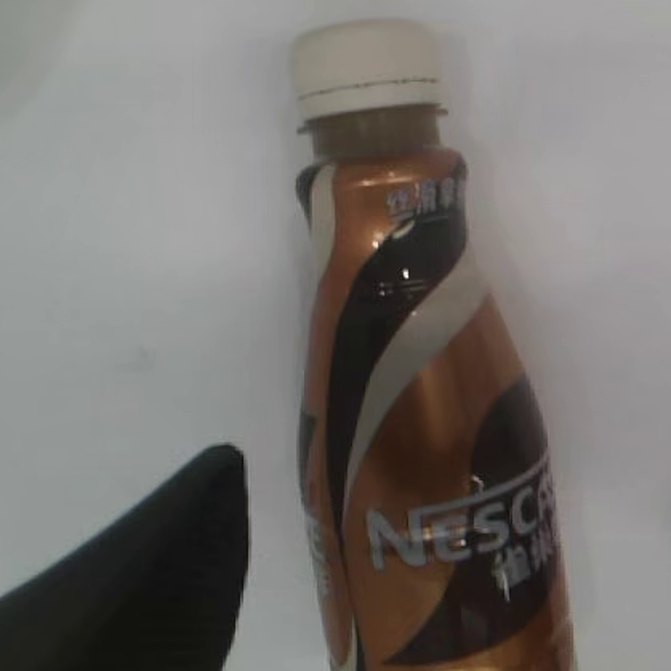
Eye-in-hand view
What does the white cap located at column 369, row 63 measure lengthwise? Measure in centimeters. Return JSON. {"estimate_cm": 3.0}
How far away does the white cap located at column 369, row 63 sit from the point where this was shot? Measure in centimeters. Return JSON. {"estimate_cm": 15.3}
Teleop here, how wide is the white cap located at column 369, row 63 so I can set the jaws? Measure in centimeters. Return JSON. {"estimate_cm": 1.7}
